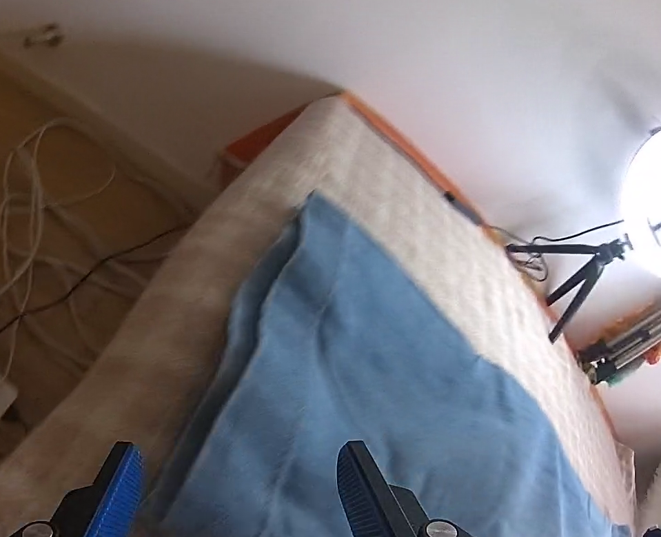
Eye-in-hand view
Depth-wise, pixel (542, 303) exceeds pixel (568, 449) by 9 inches.
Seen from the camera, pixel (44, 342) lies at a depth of 17 inches.
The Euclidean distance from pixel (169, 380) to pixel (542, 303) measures 27 inches.
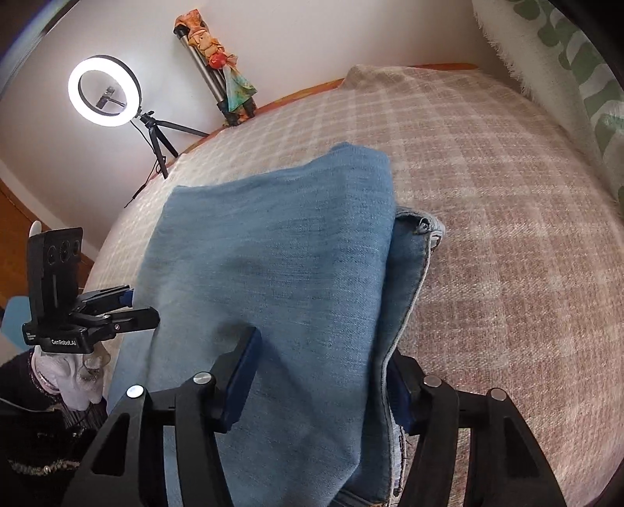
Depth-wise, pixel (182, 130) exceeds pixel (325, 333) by 15 inches.
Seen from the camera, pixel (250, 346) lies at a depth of 4 inches.
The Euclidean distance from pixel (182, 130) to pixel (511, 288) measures 28 inches.
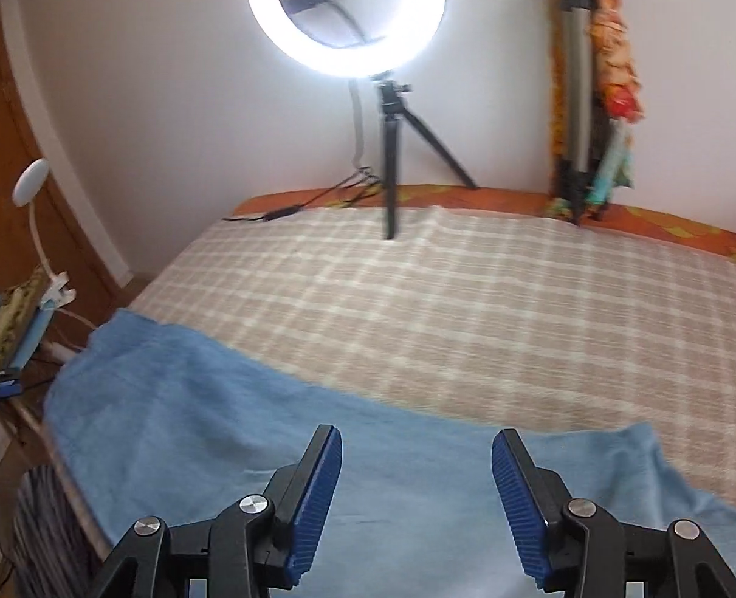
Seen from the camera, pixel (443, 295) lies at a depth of 14 inches.
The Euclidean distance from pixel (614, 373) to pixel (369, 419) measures 8 inches.
